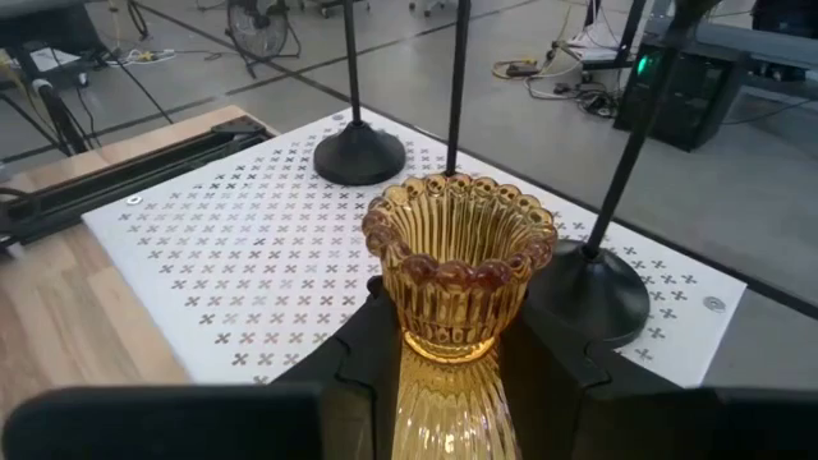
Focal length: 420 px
Looking at the shortest black holder located at (362, 153), how wide is it? Measure in inches.
Answer: 2.5 inches
